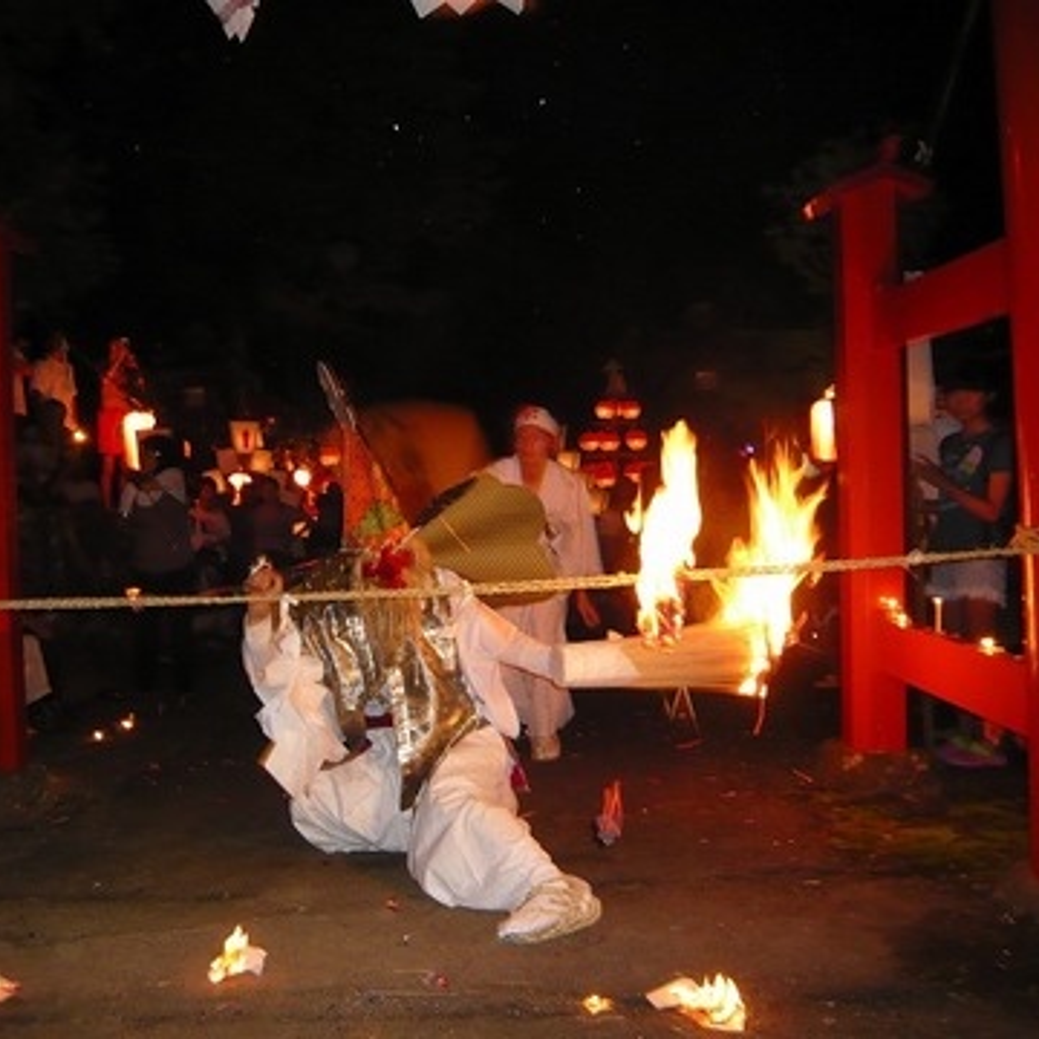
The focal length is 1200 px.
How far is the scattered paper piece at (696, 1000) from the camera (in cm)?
369.7
